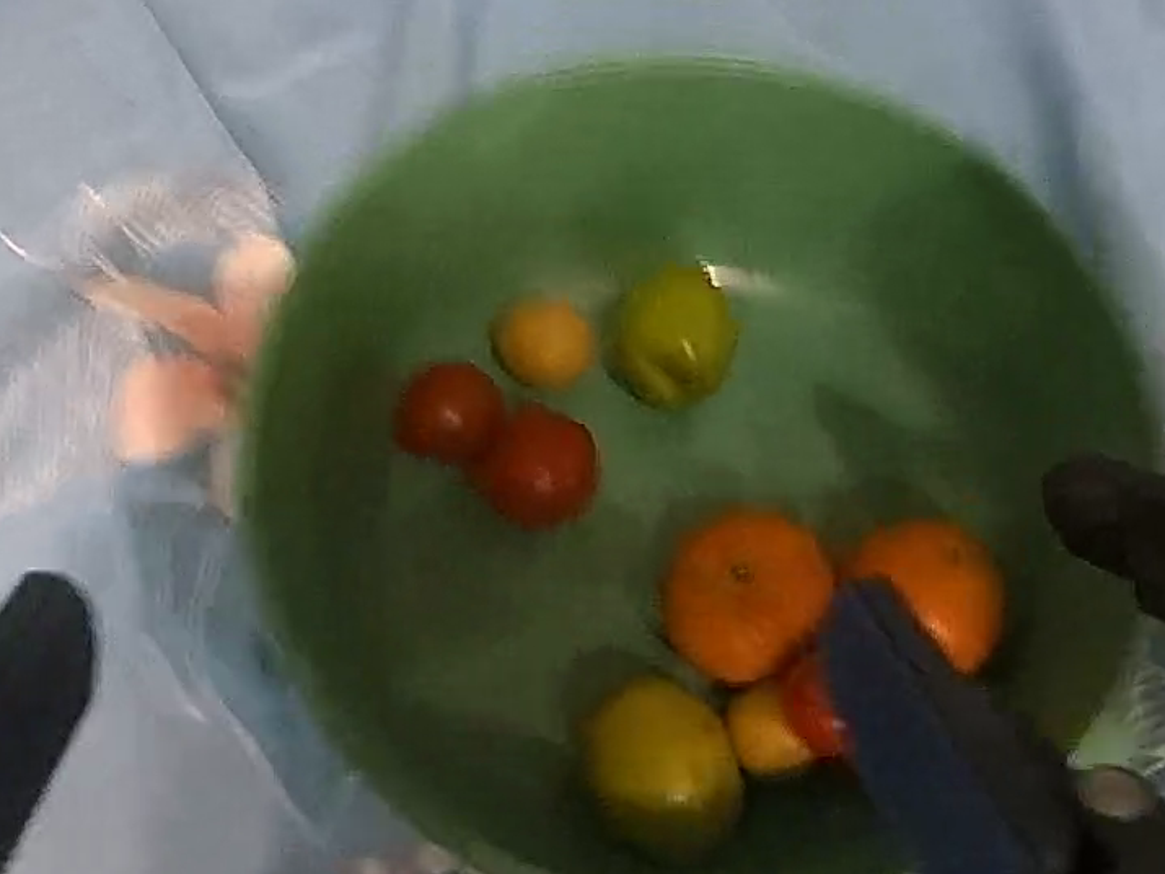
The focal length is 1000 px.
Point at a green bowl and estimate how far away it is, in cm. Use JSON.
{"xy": [1007, 263], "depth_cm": 23.0}
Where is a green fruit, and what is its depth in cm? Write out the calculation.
Pixel: (677, 336)
Edges: (639, 279), (705, 399)
Apparent size = √((705 - 639)² + (399 - 279)²) = 137 px
Real size ≈ 3.7 cm
Distance from the camera = focal length · real size / apparent size = 1000 · 3.7 / 137 = 27.0 cm
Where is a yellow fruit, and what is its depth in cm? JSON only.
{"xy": [660, 768], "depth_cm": 20.1}
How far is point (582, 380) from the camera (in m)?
0.282
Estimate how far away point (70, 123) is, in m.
0.353
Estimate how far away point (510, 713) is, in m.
0.231
